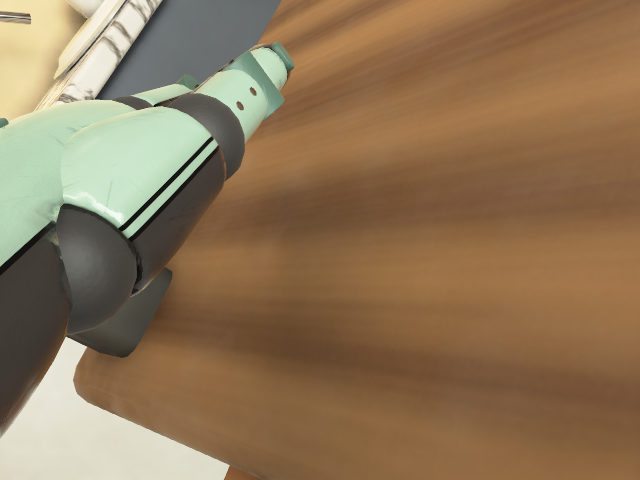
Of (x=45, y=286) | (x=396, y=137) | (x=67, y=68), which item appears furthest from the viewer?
(x=67, y=68)

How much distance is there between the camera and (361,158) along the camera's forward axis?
220 millimetres

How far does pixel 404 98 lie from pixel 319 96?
0.068 meters

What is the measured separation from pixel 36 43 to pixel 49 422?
2.728ft

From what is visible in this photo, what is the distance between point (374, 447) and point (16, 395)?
0.099m

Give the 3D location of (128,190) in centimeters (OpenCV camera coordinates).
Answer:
(-2.8, -0.7, 8.0)

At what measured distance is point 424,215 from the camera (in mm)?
176

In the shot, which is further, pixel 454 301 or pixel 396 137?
pixel 396 137

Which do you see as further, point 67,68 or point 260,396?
point 67,68

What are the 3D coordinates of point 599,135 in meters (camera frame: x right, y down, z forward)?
(0.074, -0.028, 0.146)

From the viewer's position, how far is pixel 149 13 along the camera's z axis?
43.54 inches

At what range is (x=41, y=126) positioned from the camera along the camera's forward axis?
0.085m

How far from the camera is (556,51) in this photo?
0.575 feet

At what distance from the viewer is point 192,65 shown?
119.1 cm

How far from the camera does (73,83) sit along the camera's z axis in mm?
998

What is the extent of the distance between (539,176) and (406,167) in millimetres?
54

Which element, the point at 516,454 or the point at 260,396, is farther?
the point at 260,396

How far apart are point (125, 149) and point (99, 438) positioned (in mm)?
948

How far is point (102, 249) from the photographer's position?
75 mm

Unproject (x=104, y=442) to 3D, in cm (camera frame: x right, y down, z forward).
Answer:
(-35.6, 33.5, 90.9)

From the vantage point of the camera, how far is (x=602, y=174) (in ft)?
0.454

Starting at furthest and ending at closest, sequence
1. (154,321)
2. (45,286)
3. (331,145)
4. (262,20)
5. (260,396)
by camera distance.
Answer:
1. (262,20)
2. (154,321)
3. (331,145)
4. (260,396)
5. (45,286)

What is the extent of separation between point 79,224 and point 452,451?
9.5cm
